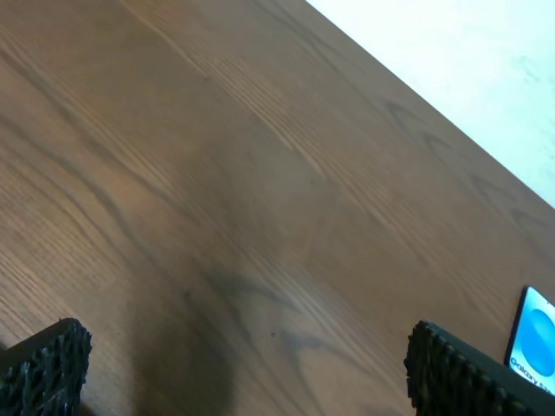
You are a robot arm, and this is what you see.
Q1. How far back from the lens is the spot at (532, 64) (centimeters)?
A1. The depth is 62.3cm.

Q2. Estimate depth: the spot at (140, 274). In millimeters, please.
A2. 349mm, roughly.

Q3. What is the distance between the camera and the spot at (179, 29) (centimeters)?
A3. The camera is 54.0cm from the spot at (179, 29).

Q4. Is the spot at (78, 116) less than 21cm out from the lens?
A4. No

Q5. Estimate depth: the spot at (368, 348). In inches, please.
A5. Its depth is about 16.5in.

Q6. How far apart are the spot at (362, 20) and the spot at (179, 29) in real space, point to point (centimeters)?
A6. Roughly 35.2cm.

